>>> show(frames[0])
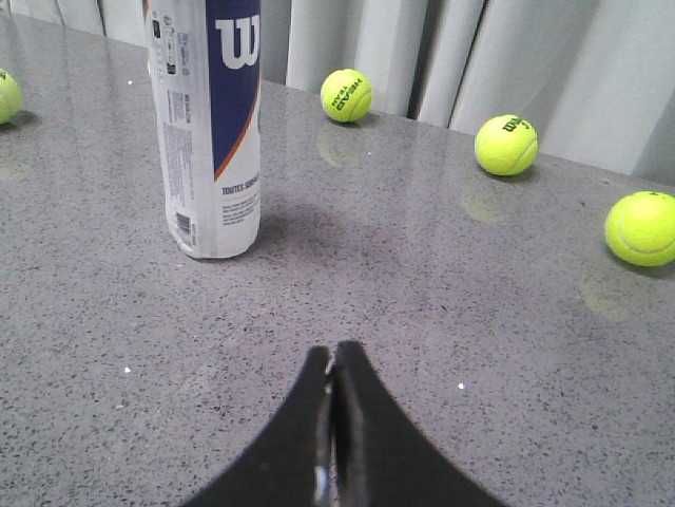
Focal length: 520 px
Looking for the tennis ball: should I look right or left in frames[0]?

right

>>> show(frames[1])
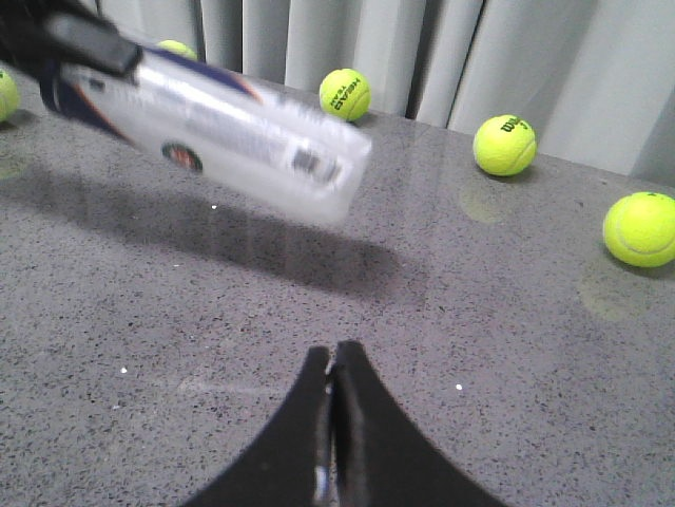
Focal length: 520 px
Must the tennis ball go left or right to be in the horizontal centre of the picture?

left

